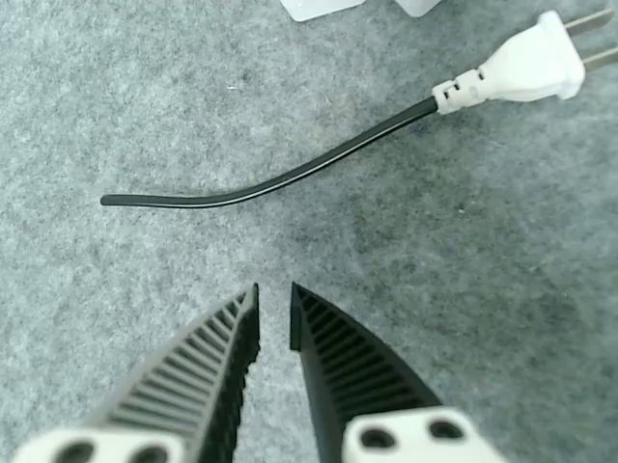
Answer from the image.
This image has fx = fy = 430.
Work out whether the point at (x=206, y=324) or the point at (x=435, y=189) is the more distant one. Of the pair the point at (x=206, y=324) and the point at (x=435, y=189), the one farther out is the point at (x=435, y=189).
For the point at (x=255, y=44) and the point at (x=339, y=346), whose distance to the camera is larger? Seen from the camera, of the point at (x=255, y=44) and the point at (x=339, y=346) the further one is the point at (x=255, y=44).
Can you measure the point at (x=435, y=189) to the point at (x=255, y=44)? The distance separating the point at (x=435, y=189) and the point at (x=255, y=44) is roughly 8.9 cm.
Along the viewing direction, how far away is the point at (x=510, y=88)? The range from the camera to the point at (x=510, y=88) is 13.1 cm.
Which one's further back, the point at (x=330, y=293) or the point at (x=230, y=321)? Between the point at (x=330, y=293) and the point at (x=230, y=321), the more distant from the lens is the point at (x=330, y=293).
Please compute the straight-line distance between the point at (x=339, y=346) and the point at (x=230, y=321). The Euclidean distance from the point at (x=339, y=346) to the point at (x=230, y=321) measures 2.8 cm.
